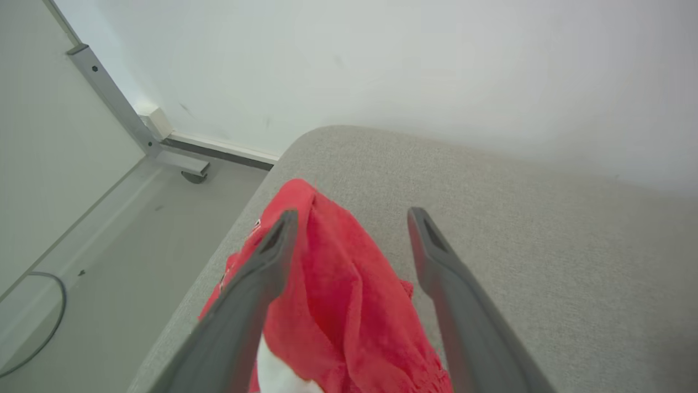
1. Give the depth of the metal frame bar located at <112, 94> relative to the camera.
Approx. 64.6 centimeters
2. Is pixel <517, 145> further away from the camera than pixel <444, 287>? True or false?
True
3. Camera-wise, pixel <385, 145> or pixel <529, 323>, which is closer?
Pixel <529, 323>
4. Quick one: pixel <632, 325> or pixel <59, 103>, which is farther out from the camera?
Pixel <59, 103>
